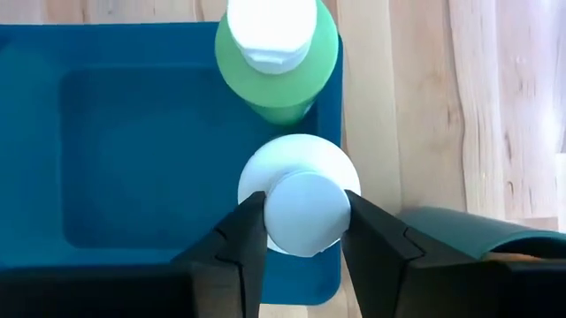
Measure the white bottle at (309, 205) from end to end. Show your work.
Physical span ≈ 4.6 cm
Opposite edges: (268, 142), (335, 243)
Span in the image = √((335 − 268)² + (243 − 142)²) = 121 px
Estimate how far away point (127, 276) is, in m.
0.035
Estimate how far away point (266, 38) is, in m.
0.084
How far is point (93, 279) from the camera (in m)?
0.034
